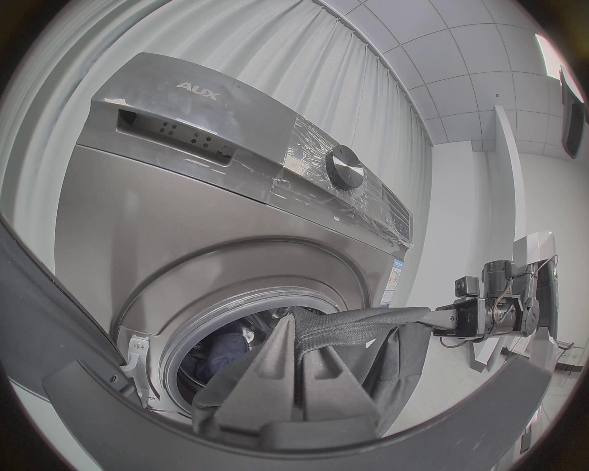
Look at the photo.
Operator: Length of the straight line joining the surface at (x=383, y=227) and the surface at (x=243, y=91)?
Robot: I'd say 28.8 cm.
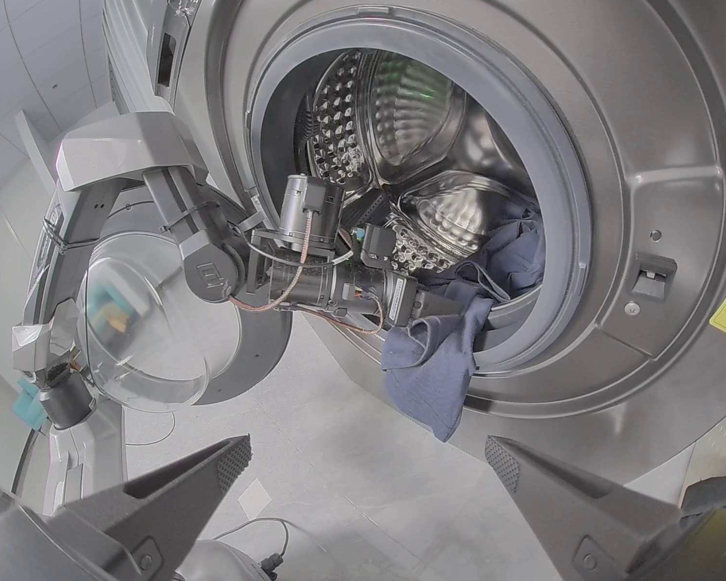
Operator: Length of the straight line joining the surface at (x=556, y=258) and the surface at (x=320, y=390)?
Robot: I'd say 70.1 cm.
